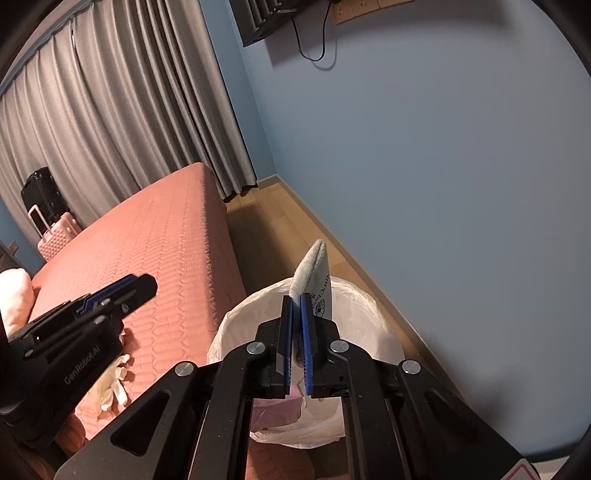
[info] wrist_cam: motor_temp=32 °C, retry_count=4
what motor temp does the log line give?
32 °C
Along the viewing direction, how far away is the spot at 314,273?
5.2 in
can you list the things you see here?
there's a bed with a pink cover, grey curtains, a lined bin, a black suitcase, a small pink case, a blue wall and a black gripper.
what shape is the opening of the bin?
roughly round
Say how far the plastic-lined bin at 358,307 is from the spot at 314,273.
7.3 in
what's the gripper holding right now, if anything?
it's holding a whitish, soft-looking item with some dark print on it.
